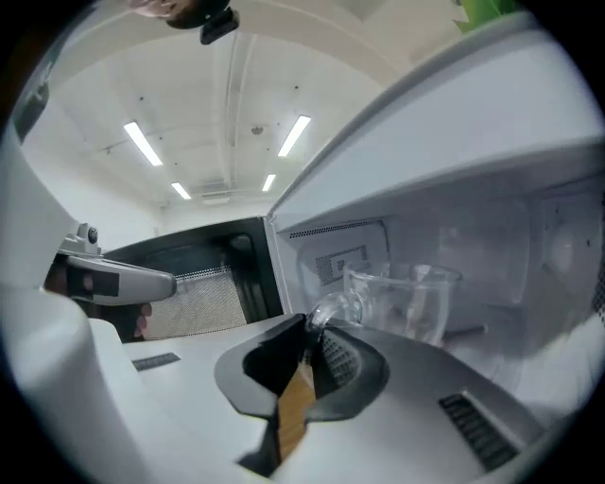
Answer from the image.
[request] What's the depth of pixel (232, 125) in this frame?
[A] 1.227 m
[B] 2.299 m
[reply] B
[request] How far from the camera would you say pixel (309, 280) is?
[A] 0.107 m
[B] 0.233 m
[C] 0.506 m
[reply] B
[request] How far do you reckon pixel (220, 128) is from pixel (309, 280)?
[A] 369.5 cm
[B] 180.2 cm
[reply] A
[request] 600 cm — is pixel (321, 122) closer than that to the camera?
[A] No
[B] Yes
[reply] B
